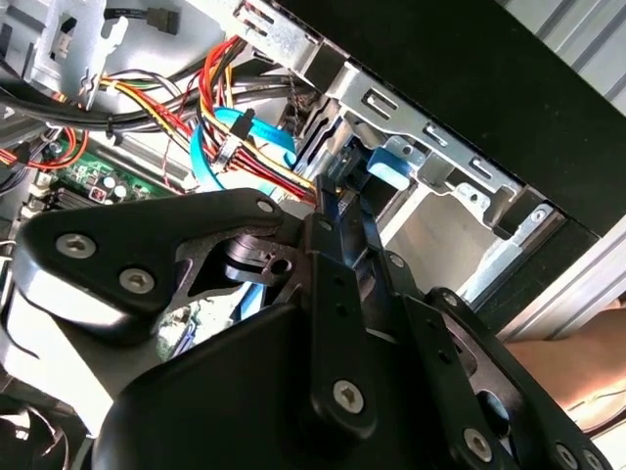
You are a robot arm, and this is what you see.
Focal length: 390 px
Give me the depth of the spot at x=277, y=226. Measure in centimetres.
11.1 cm, roughly.
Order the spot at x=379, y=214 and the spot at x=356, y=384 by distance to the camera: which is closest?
Looks like the spot at x=356, y=384.
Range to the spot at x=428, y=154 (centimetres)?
15.3 cm.
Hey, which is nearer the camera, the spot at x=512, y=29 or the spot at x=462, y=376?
The spot at x=462, y=376 is the nearer one.
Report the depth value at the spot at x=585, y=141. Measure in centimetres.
The camera is 13.1 cm from the spot at x=585, y=141.
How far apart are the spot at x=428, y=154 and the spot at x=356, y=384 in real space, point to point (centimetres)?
That's roughly 11.0 cm.
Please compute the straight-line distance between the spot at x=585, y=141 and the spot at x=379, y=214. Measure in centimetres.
It comes to 7.6 cm.
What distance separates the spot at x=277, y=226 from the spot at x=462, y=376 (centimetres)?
Around 6.1 cm.
